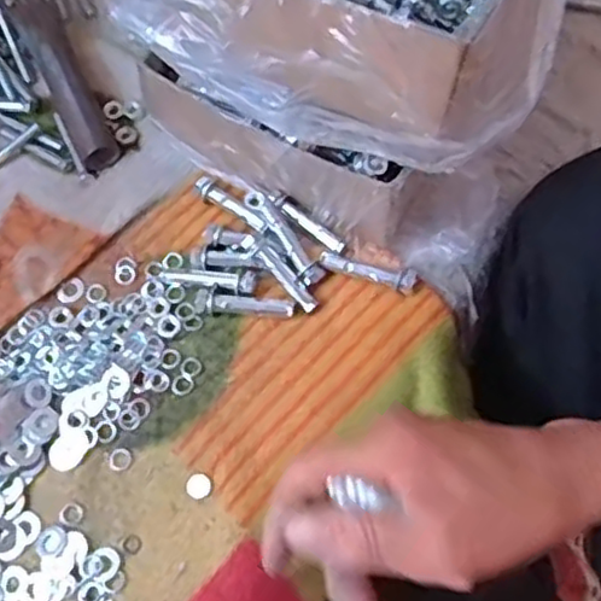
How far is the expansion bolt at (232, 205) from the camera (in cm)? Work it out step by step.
Endpoints: (196, 181), (265, 232)
Real span ~ 5.3 cm
Span in the image = sqrt((265 - 196)**2 + (232 - 181)**2) = 86 px
Focal length ~ 790 px
Distance = focal length * real span / span in the image = 790 * 5.3 / 86 = 48.7 cm
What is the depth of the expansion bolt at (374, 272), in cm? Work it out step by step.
Endpoints: (318, 259), (417, 284)
Real span ~ 5.9 cm
Span in the image = sqrt((417 - 318)**2 + (284 - 259)**2) = 102 px
Distance = focal length * real span / span in the image = 790 * 5.9 / 102 = 45.7 cm
